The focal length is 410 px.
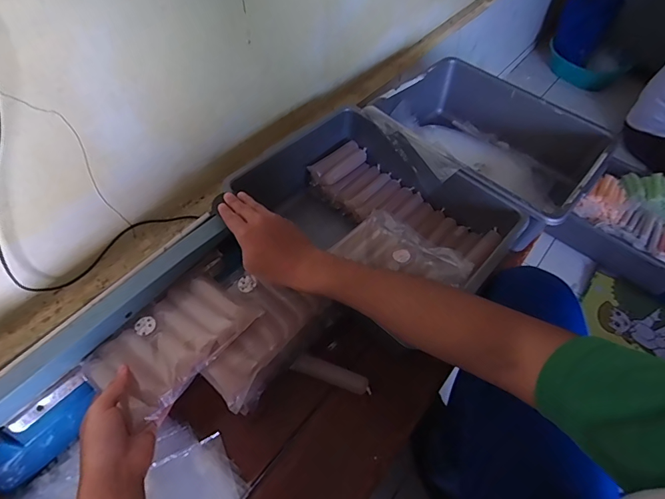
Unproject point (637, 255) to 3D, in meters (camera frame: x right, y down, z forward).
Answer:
(0.730, 0.015, 0.958)

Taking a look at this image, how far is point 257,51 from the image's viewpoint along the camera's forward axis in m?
0.656

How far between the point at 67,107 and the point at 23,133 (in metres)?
0.053

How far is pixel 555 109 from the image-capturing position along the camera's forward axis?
2.552ft

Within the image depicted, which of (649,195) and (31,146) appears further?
(649,195)

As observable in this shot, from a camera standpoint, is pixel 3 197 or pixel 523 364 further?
pixel 3 197

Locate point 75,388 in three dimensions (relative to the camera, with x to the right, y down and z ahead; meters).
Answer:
(-0.308, 0.167, 0.501)

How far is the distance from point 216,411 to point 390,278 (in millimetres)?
296

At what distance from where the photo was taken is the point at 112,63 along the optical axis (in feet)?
1.620

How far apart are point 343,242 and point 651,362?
418 mm

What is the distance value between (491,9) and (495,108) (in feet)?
2.180

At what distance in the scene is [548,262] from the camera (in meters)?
1.063

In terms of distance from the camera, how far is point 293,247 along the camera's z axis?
0.478 metres

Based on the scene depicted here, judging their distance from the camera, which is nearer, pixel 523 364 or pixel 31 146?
pixel 523 364

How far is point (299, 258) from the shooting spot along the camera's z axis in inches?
18.66

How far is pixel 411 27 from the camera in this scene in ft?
3.132

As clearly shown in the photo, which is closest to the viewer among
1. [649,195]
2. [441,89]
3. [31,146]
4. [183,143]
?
[31,146]

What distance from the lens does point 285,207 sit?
0.780 m

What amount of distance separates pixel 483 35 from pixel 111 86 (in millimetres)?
1289

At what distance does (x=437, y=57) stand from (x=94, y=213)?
958mm

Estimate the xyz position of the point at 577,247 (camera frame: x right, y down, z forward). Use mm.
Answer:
(647, -6, 1061)

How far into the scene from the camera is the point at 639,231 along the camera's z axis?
989 mm

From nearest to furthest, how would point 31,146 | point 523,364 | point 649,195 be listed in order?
1. point 523,364
2. point 31,146
3. point 649,195
